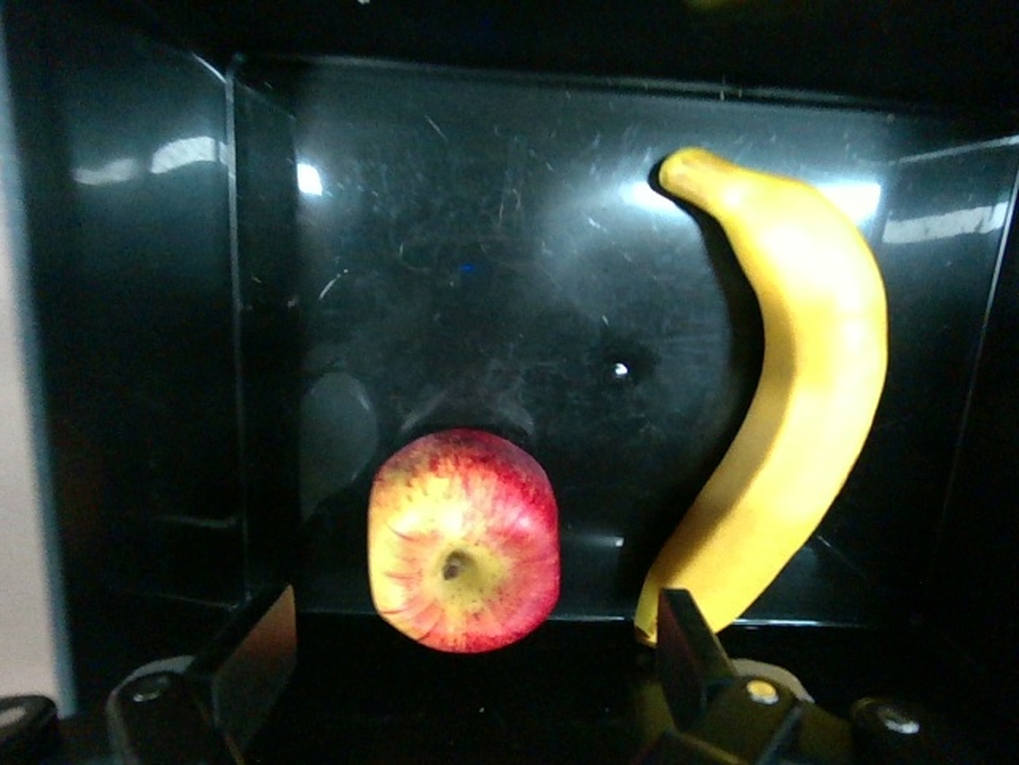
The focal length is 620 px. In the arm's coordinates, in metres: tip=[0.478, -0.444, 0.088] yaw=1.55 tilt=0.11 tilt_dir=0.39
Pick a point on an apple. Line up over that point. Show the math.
Apple: pixel (462, 537)
Where the gripper would land: (477, 573)
Gap right in the image ≈ -0.003 m
Gap up in the image ≈ 0.012 m
Image right, in the arm's axes = (cos(yaw), sin(yaw)) = (cos(1.55), sin(1.55)) = (0.021, 1.000)
Image up, in the arm's axes = (-sin(yaw), cos(yaw)) = (-1.000, 0.021)
Move = gap right * image right + gap up * image up = -0.003 * (0.021, 1.000) + 0.012 * (-1.000, 0.021) = (-0.012, -0.003) m
Goal = tip + move = (0.478, -0.444) + (-0.012, -0.003) = (0.466, -0.447) m
Distance to move = sqrt((-0.012)^2 + (-0.003)^2) = 0.012 m
Lined up already (within 0.02 m)? 0.012 < 0.02, so yes
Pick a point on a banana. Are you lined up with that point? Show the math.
Banana: pixel (790, 384)
Where the gripper would land: (477, 573)
Gap right in the image ≈ 0.112 m
Gap up in the image ≈ 0.050 m
Image right, in the arm's axes = (cos(yaw), sin(yaw)) = (cos(1.55), sin(1.55)) = (0.021, 1.000)
Image up, in the arm's axes = (-sin(yaw), cos(yaw)) = (-1.000, 0.021)
Move = gap right * image right + gap up * image up = 0.112 * (0.021, 1.000) + 0.050 * (-1.000, 0.021) = (-0.048, 0.113) m
Goal = tip + move = (0.478, -0.444) + (-0.048, 0.113) = (0.430, -0.331) m
Distance to move = sqrt((-0.048)^2 + 0.113^2) = 0.123 m
Lined up (within 0.02 m)? 0.123 >= 0.02, so no
